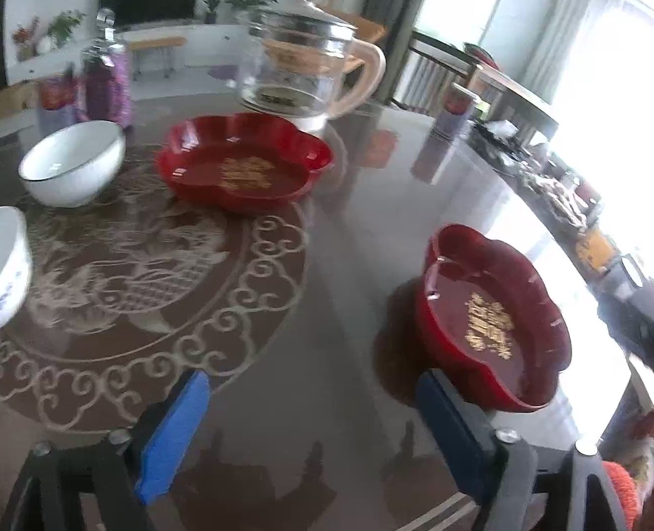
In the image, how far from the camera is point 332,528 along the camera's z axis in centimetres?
13.2

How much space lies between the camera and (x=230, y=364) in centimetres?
18.6

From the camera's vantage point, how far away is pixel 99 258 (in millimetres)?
205

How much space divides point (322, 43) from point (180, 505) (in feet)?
1.561

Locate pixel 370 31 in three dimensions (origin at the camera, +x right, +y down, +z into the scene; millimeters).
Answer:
(314, -1598, 1621)

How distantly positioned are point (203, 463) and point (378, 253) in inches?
9.08

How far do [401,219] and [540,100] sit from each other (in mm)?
2530

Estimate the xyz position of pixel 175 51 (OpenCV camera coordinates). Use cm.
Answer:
(-120.5, -180.6, 184.6)

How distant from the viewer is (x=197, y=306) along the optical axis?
0.677 feet

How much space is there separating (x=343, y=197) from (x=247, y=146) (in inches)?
5.17

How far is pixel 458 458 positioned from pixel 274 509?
0.124m

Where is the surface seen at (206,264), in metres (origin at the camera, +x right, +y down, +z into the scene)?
(-0.096, -0.002, 0.231)

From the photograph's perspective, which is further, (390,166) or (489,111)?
(489,111)

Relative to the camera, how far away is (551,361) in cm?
21.6

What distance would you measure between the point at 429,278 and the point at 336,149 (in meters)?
0.265

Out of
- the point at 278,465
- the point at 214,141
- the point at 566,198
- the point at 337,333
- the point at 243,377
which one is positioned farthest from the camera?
the point at 566,198

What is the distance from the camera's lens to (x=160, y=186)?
277mm

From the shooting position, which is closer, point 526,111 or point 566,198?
point 566,198

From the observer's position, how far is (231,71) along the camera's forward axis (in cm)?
204.1

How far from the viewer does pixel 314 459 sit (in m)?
0.159

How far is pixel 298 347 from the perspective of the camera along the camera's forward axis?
8.17 inches

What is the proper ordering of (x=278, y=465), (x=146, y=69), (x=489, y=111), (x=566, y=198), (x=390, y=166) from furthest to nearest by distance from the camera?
(x=489, y=111) > (x=146, y=69) > (x=566, y=198) > (x=390, y=166) > (x=278, y=465)

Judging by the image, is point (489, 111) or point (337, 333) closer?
point (337, 333)
